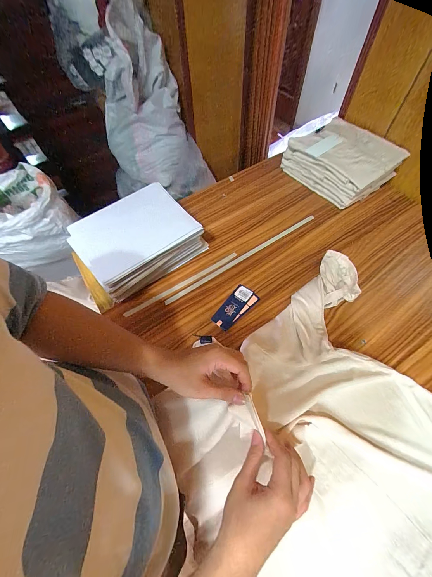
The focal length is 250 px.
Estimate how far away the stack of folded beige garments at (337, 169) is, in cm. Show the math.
Endpoints: (292, 137), (375, 190)
Real size ≈ 29.5 cm
Apparent size = sqrt((375 - 292)^2 + (190 - 137)^2) = 98 px
Distance = focal length * real size / apparent size = 250 * 29.5 / 98 = 75.3 cm
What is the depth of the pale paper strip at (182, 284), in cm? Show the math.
Endpoints: (123, 316), (236, 255)
Real size ≈ 31.9 cm
Apparent size = sqrt((236 - 123)^2 + (316 - 255)^2) = 128 px
Distance = focal length * real size / apparent size = 250 * 31.9 / 128 = 62.3 cm
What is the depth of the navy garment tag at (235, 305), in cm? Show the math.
Endpoints: (251, 290), (218, 327)
Real size ≈ 11.4 cm
Apparent size = sqrt((251 - 218)^2 + (327 - 290)^2) = 50 px
Distance = focal length * real size / apparent size = 250 * 11.4 / 50 = 57.0 cm
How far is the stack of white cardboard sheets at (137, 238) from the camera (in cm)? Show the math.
Endpoints: (86, 268), (188, 213)
Real size ≈ 29.2 cm
Apparent size = sqrt((188 - 86)^2 + (268 - 213)^2) = 116 px
Distance = focal length * real size / apparent size = 250 * 29.2 / 116 = 62.9 cm
